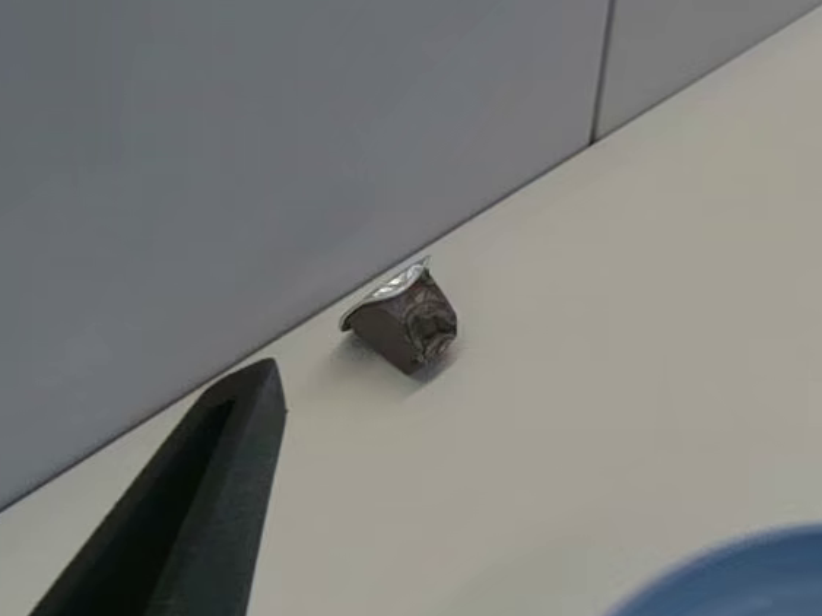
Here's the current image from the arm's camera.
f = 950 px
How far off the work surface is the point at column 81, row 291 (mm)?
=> It's 60 millimetres up.
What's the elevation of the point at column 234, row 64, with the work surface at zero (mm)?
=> Its height is 102 millimetres.
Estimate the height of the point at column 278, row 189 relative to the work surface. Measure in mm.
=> It's 58 millimetres up.
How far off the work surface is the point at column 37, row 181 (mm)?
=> Its height is 96 millimetres.
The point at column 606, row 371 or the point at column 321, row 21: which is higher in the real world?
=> The point at column 321, row 21 is higher.
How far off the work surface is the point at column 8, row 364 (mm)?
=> Its height is 49 millimetres.
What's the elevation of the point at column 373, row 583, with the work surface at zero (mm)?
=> It's 0 millimetres up.
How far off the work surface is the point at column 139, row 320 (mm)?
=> It's 40 millimetres up.
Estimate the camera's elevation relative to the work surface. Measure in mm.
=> It's 251 millimetres up.
